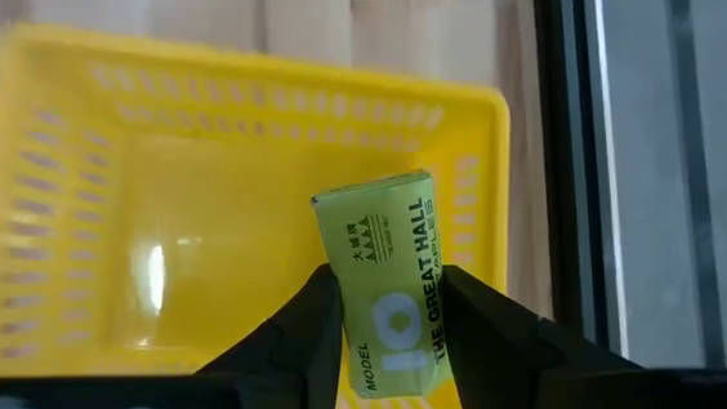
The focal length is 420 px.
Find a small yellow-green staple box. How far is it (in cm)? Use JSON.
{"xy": [384, 266], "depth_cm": 9.7}
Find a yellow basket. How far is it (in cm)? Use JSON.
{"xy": [142, 245], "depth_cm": 16.9}
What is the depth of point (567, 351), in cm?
6.5
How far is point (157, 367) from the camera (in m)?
0.160
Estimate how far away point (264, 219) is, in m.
0.180
